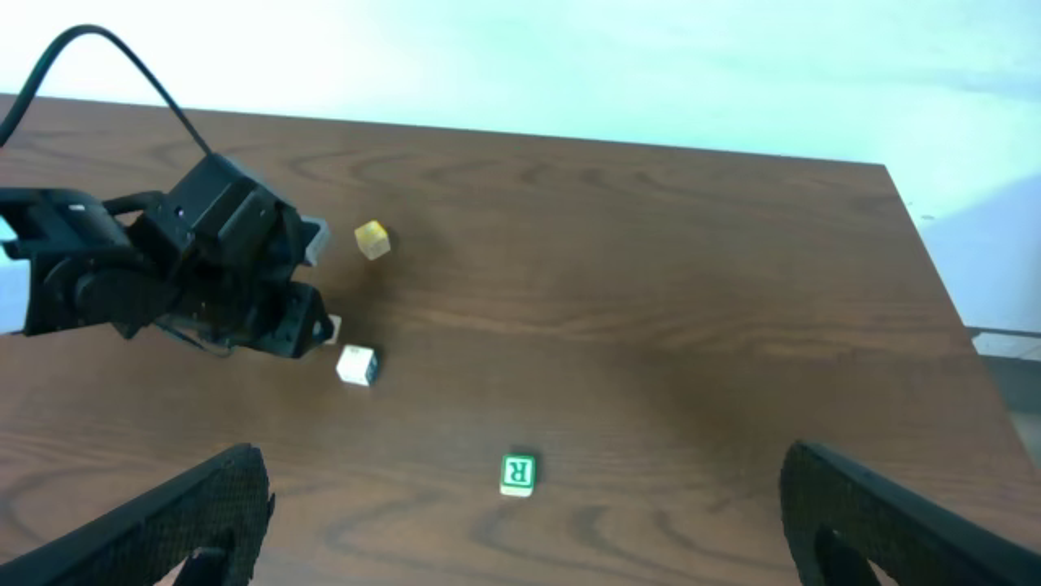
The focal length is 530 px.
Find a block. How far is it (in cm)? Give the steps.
Position in the image: (518, 464)
Opposite edges: (517, 454), (517, 495)
Span in pixels = 495 - 454 = 41 px
True span ≈ 3.6 cm
Distance from the camera = focal length * true span / span in pixels = 530 * 3.6 / 41 = 46.5 cm
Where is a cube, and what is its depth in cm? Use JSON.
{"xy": [370, 235], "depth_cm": 63.9}
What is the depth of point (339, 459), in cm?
51.9
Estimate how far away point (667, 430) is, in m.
0.551
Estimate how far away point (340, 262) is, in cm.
65.1
